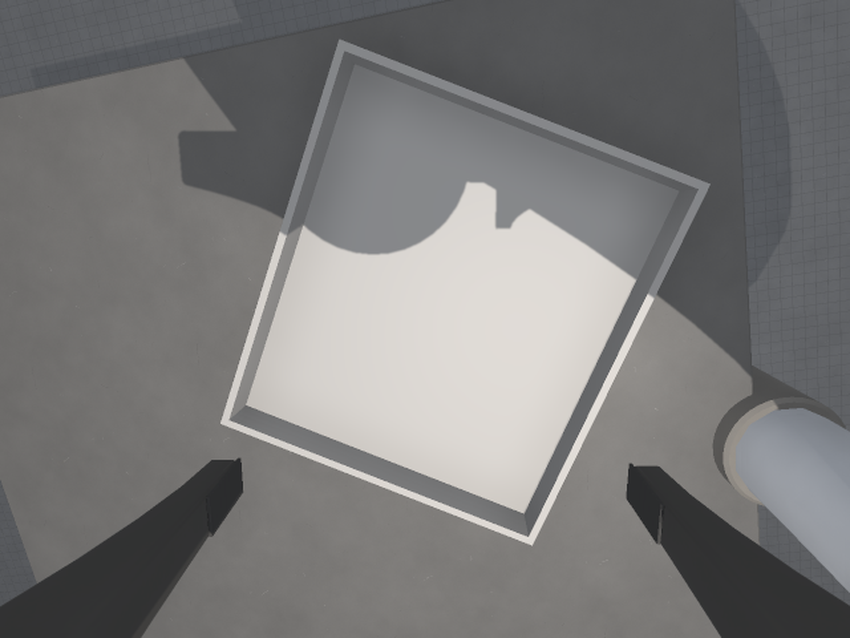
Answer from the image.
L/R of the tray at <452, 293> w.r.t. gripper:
right
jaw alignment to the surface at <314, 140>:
left 3.3 inches, up 4.5 inches
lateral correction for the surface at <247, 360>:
left
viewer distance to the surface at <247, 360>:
15.3 inches
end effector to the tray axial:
10.7 inches
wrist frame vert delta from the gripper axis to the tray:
up 0.3 inches
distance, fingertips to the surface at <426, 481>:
12.0 inches
